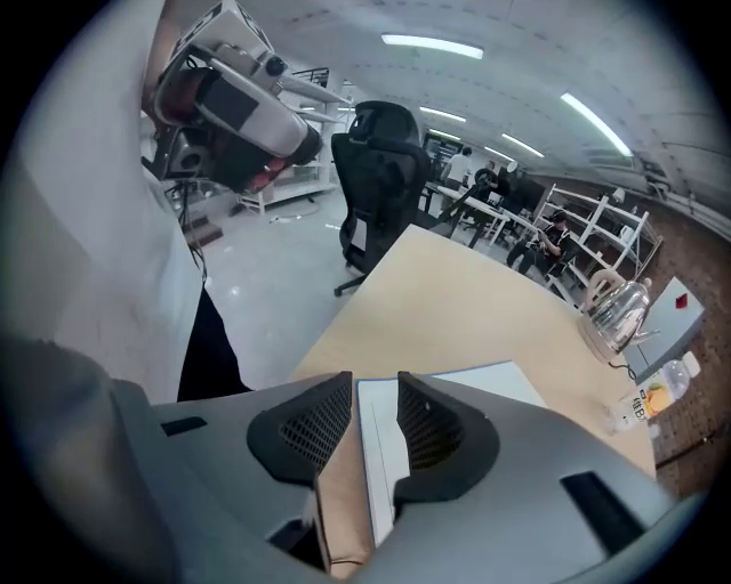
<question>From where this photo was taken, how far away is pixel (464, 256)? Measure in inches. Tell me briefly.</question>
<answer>Pixel (464, 256) appears at a camera distance of 15.9 inches.</answer>
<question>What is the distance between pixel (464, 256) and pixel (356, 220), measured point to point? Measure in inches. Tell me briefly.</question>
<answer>Measured point to point, pixel (464, 256) and pixel (356, 220) are 22.6 inches apart.</answer>
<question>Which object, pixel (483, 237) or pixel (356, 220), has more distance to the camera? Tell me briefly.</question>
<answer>As for pixel (483, 237) and pixel (356, 220), the farther away is pixel (483, 237).</answer>
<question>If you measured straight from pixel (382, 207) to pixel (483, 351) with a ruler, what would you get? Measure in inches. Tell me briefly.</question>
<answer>The actual distance between pixel (382, 207) and pixel (483, 351) is close to 26.2 inches.</answer>
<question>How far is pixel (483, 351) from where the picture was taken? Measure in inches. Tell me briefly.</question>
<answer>The camera is separated from pixel (483, 351) by 7.7 inches.</answer>
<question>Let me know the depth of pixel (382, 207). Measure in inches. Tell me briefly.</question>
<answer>The z-distance from the camera to pixel (382, 207) is 27.1 inches.</answer>
